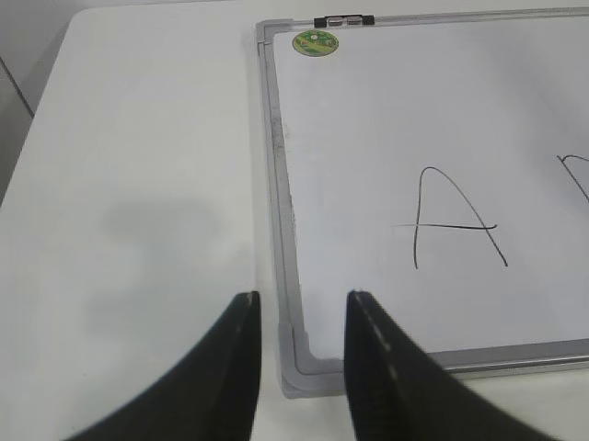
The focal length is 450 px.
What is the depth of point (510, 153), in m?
0.481
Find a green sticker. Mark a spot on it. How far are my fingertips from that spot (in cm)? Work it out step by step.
Where the fingertips would meet: pixel (304, 339), depth: about 12.0 cm
Green sticker: pixel (314, 43), depth: about 60.4 cm
Ahead = object depth - fingertip depth = 60.4 - 12.0 = 48.4 cm
Right of the fingertips: about 2.4 cm
Down from the fingertips: about -25.1 cm
Total distance = sqrt(ahead^2 + right^2 + down^2) = sqrt(48.4^2 + 2.4^2 + (-25.1)^2) = 54.6 cm
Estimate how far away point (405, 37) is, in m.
0.619
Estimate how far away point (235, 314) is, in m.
0.102
